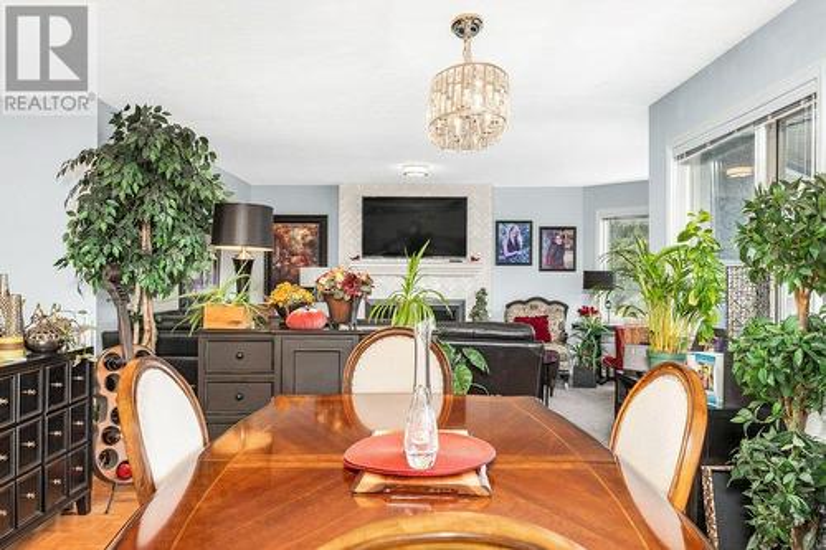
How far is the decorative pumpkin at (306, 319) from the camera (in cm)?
337.8
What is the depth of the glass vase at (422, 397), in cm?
122.9
